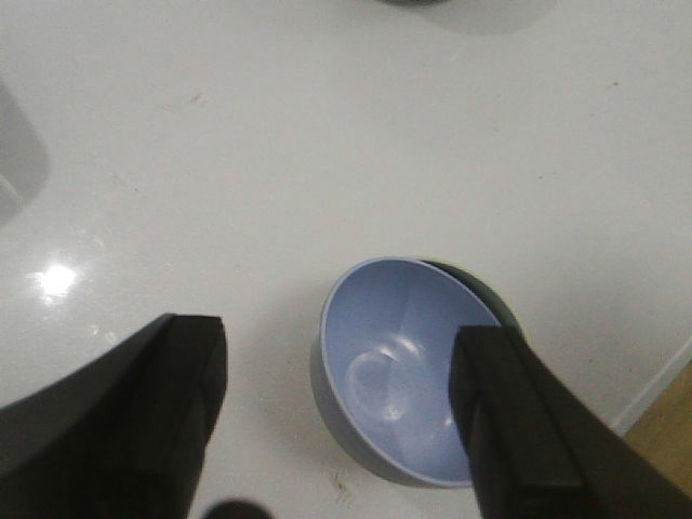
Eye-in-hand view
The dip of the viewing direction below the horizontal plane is 70°.
